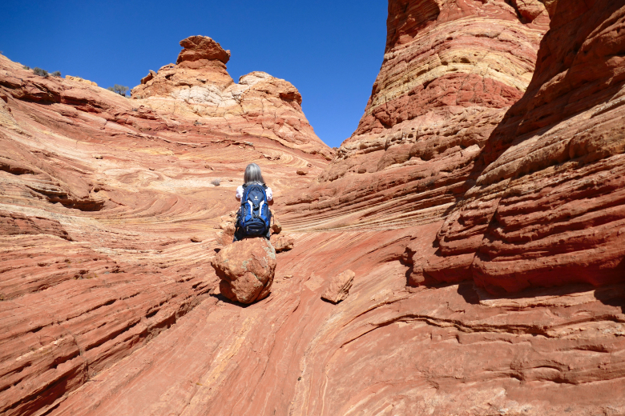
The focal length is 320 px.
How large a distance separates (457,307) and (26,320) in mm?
5246

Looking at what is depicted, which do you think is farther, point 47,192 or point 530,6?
point 530,6

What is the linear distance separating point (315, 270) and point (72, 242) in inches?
190

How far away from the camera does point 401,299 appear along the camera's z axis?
17.5 ft

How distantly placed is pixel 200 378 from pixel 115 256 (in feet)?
11.5

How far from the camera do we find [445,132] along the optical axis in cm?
938

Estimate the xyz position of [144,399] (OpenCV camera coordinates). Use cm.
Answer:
(-190, 217, 365)

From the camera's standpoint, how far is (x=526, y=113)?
19.4ft

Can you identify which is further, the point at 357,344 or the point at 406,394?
the point at 357,344

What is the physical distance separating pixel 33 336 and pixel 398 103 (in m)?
12.4

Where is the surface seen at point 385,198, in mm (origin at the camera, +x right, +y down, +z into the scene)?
(2032, -283, 9043)

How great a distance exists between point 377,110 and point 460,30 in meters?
4.06

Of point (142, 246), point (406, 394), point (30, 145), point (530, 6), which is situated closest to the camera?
point (406, 394)

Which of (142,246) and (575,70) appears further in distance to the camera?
(142,246)

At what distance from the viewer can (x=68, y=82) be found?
2564 cm

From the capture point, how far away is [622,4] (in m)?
4.36

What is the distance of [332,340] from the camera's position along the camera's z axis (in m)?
5.14

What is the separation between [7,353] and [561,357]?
5.36m

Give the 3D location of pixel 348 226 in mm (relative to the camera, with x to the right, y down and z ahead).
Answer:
(996, 522, 9003)

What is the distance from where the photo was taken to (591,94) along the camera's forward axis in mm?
4534

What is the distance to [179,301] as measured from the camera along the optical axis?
18.2ft

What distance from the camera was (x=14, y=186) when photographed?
7.75 meters

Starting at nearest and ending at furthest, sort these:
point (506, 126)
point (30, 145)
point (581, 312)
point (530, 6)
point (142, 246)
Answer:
point (581, 312) → point (506, 126) → point (142, 246) → point (530, 6) → point (30, 145)
